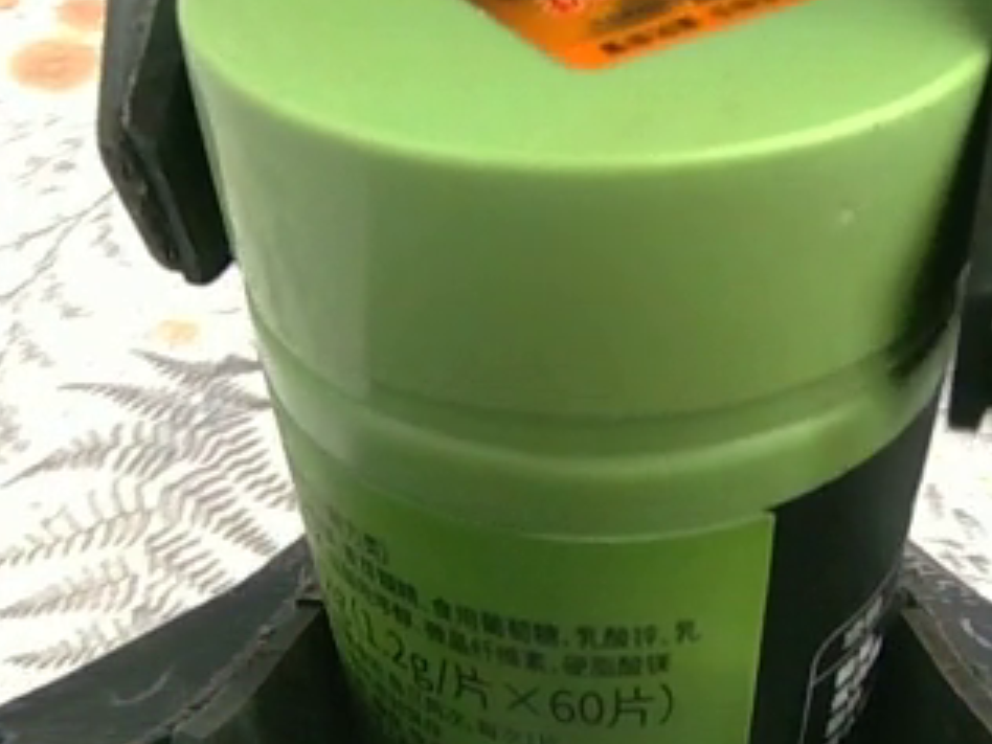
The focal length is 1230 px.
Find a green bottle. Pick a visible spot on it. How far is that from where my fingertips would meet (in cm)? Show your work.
Where the fingertips would meet: pixel (610, 528), depth ~ 14.9 cm
Green bottle: pixel (591, 108), depth ~ 6.1 cm
Ahead = object depth - fingertip depth = 6.1 - 14.9 = -8.8 cm
Right of the fingertips ~ 0.0 cm
Down from the fingertips ~ -3.2 cm
Total distance = sqrt(ahead**2 + right**2 + down**2) = sqrt((-8.8)**2 + 0.0**2 + (-3.2)**2) = 9.4 cm
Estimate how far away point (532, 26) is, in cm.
6.8
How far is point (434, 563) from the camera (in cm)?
8.1
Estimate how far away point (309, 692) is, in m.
0.101
